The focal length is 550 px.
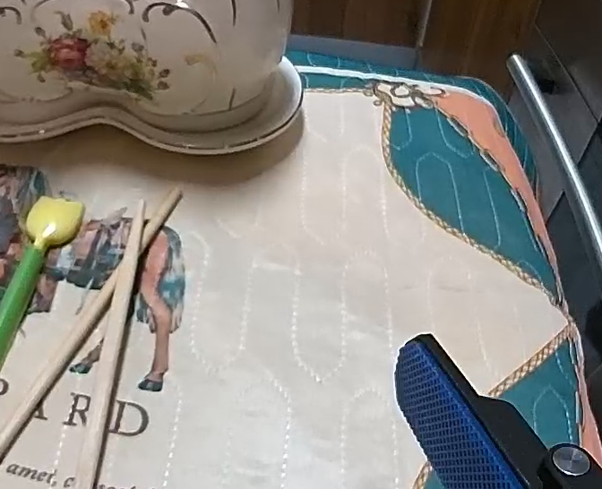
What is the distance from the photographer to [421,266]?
0.773ft

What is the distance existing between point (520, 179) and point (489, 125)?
0.042 metres

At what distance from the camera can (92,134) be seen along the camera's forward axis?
26.2 centimetres

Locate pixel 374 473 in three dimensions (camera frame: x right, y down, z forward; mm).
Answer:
(28, 77, 175)

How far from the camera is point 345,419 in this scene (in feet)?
0.614

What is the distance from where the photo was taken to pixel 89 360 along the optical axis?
18.8 centimetres

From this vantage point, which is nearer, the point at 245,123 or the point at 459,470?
the point at 459,470

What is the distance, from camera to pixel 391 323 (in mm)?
215

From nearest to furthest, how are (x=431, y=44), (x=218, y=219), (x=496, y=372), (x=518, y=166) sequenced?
1. (x=496, y=372)
2. (x=218, y=219)
3. (x=518, y=166)
4. (x=431, y=44)

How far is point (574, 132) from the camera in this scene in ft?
1.721

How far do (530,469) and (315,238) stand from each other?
168 millimetres

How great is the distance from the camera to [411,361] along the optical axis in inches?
4.57

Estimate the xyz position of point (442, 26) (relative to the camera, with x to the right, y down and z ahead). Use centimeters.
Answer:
(29.1, -40.8, 99.1)

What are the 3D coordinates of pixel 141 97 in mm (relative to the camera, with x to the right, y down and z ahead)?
(-69, -64, 228)

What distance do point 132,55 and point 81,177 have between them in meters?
0.071

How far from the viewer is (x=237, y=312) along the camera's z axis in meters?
0.211

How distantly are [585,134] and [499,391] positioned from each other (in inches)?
16.12

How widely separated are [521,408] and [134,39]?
0.207 metres

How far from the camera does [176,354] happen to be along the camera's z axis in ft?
0.643

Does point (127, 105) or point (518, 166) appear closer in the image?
point (127, 105)

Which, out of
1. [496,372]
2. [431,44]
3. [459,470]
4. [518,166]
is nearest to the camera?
[459,470]

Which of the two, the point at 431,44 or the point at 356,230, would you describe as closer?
the point at 356,230

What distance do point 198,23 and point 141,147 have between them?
0.087 meters
